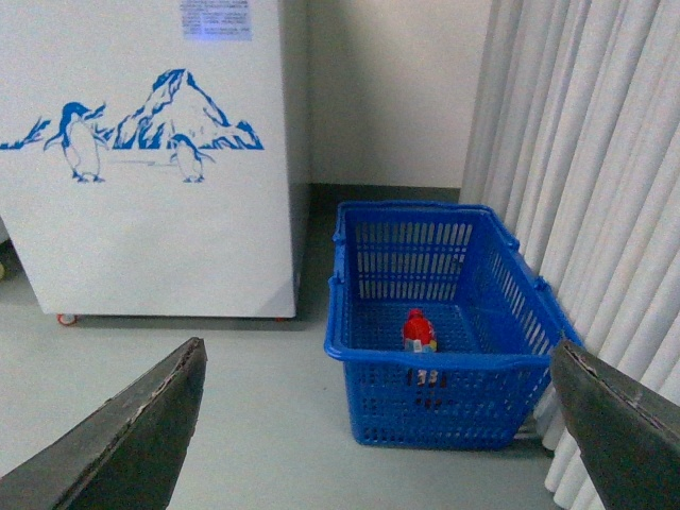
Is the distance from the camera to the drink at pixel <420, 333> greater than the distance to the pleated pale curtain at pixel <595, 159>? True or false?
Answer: true
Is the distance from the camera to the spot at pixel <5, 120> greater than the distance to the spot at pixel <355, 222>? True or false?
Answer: false
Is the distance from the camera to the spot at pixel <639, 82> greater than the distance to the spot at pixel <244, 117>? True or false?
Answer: false
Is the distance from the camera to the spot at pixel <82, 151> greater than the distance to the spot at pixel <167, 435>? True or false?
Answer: true
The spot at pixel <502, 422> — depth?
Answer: 65.8 centimetres
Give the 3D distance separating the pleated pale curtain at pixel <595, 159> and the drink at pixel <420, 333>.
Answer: 44.8 centimetres
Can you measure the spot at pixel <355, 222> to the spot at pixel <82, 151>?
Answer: 51.7 centimetres
